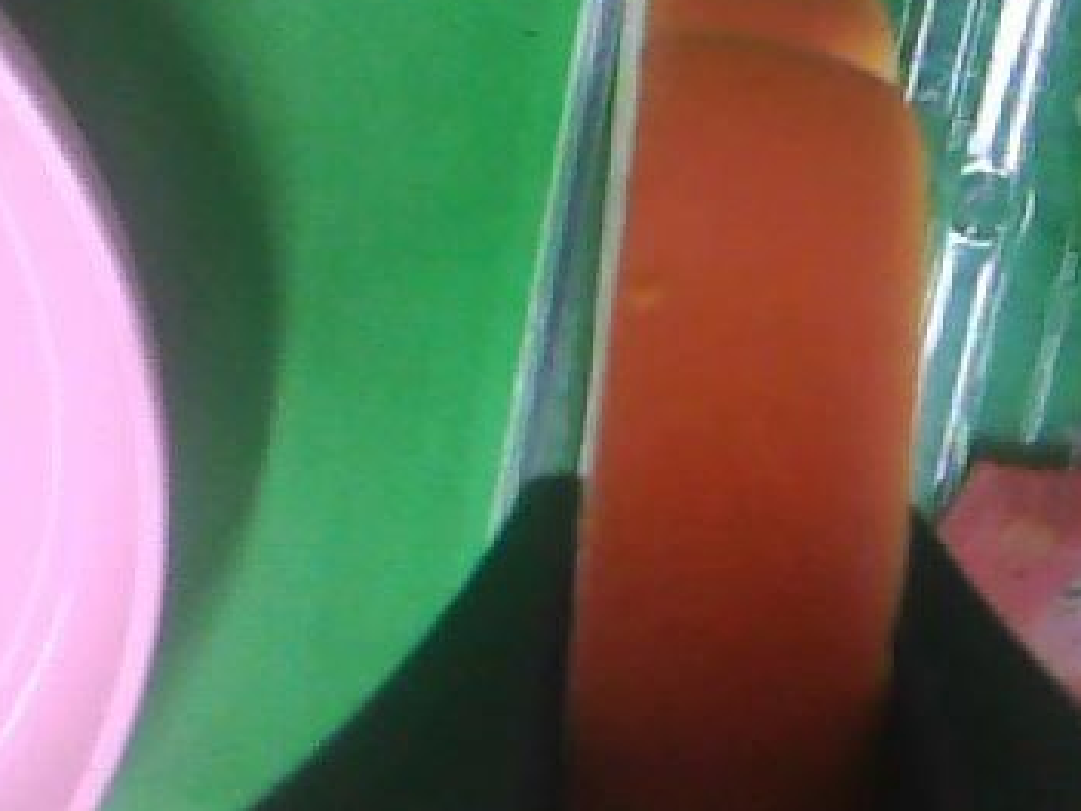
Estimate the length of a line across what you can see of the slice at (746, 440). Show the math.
True span ~ 1.8 cm
Endpoints: (595, 428), (910, 454)
Span in the image = sqrt((910 - 595)**2 + (454 - 428)**2) = 316 px
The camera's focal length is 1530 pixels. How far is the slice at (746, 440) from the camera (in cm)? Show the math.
Depth = focal length * true span / span in the image = 1530 * 1.8 / 316 = 8.7 cm
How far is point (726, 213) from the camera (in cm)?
8.6
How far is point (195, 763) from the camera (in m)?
0.230
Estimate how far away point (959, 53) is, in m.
0.223
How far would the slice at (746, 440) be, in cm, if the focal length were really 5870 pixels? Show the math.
Depth = focal length * true span / span in the image = 5870 * 1.8 / 316 = 33.4 cm
